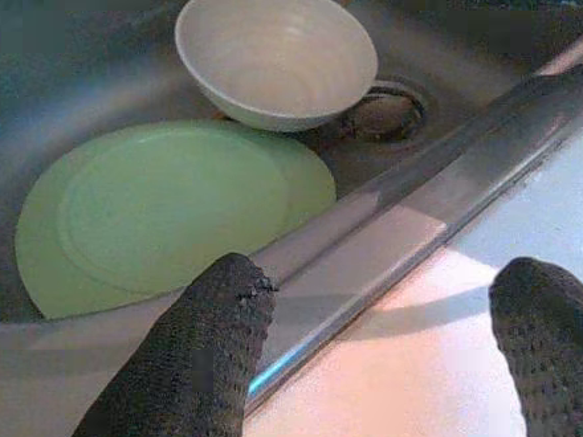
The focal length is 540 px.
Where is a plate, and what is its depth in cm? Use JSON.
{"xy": [160, 211], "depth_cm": 36.8}
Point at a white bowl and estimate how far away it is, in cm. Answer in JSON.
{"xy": [273, 52], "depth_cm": 43.3}
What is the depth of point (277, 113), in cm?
38.8
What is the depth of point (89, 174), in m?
0.388
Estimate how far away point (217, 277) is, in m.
0.091
